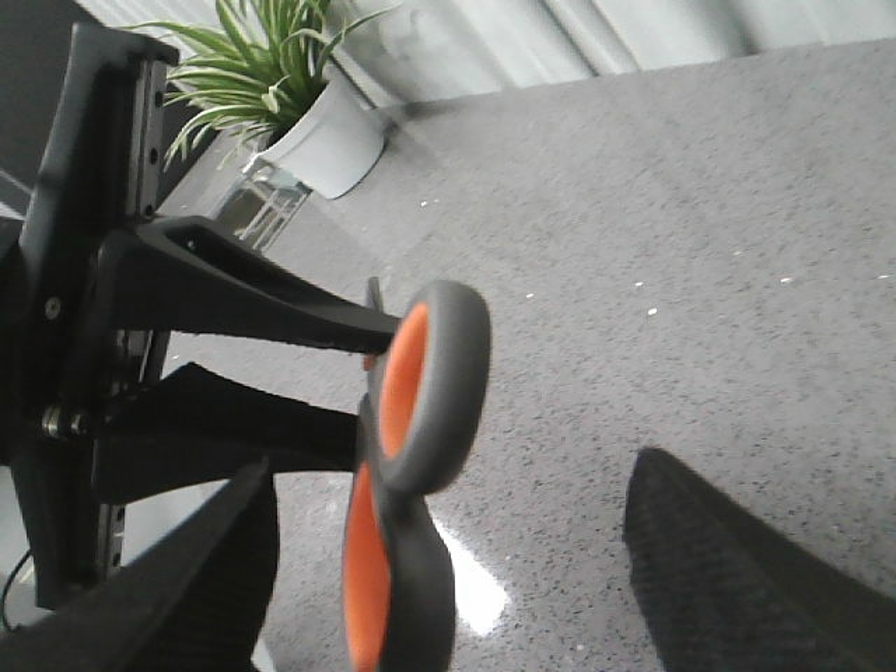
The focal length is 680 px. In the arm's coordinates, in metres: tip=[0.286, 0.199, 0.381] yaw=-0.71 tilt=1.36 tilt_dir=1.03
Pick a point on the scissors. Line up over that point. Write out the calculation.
Scissors: at (422, 405)
Spot straight below the gripper: (457, 507)
Error right in the image: about 0.006 m (measured in the arm's xy plane; from this camera angle, the point appears left of the landing spot)
Error up in the image: about 0.007 m
Image right, in the arm's axes = (cos(yaw), sin(yaw)) = (cos(-0.71), sin(-0.71)) = (0.758, -0.652)
Image up, in the arm's axes = (-sin(yaw), cos(yaw)) = (0.652, 0.758)
Move = error right * image right + error up * image up = 0.006 * (0.758, -0.652) + 0.007 * (0.652, 0.758) = (0.009, 0.001) m
Goal = tip + move = (0.286, 0.199) + (0.009, 0.001) = (0.295, 0.200) m
Length of the move = sqrt(0.009^2 + 0.001^2) = 0.009 m
Already lined up (within 0.02 m)? 0.009 < 0.02, so yes
